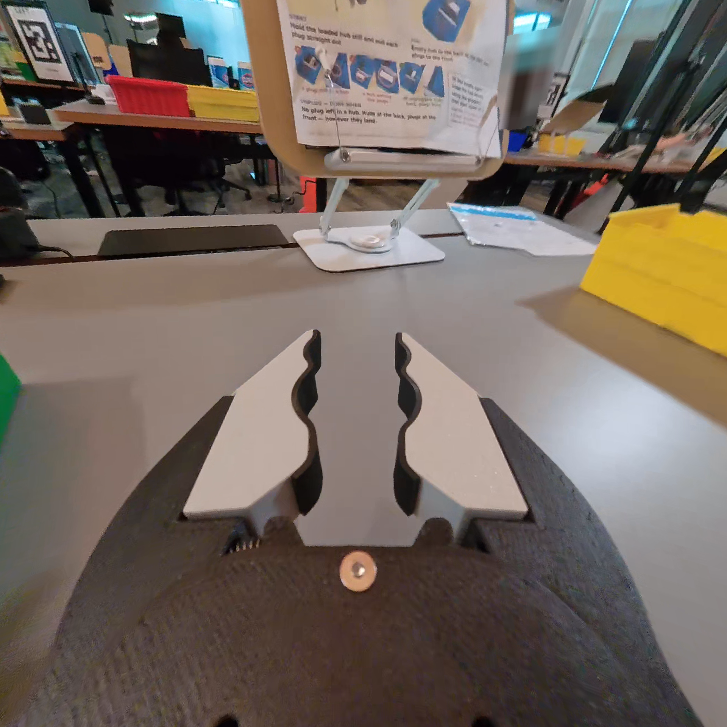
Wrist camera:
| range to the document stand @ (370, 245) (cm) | 48.9 |
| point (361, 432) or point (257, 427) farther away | point (361, 432) |
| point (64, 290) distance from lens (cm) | 33.5 |
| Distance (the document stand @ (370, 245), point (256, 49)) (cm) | 25.5 |
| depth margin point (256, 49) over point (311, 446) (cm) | 20.8 |
